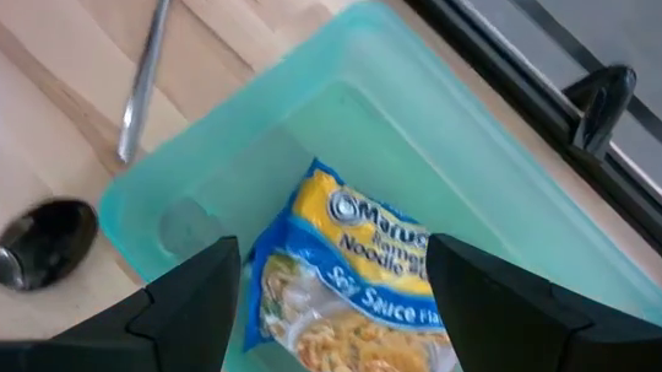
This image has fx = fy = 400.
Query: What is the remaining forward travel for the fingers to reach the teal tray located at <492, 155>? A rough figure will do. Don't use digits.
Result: Eighteen centimetres
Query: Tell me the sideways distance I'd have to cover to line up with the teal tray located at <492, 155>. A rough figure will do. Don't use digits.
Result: Right twelve centimetres
